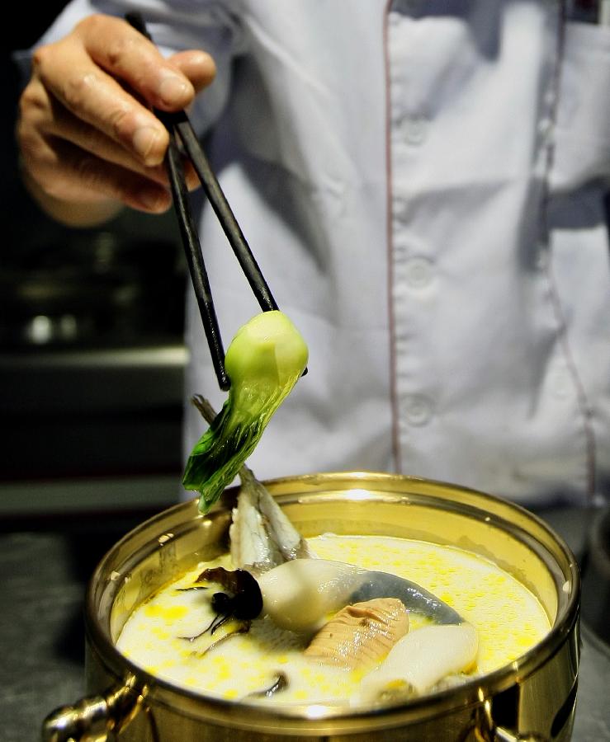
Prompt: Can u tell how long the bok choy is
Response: approx. 0.108 metres

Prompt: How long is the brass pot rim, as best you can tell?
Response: approx. 0.218 metres

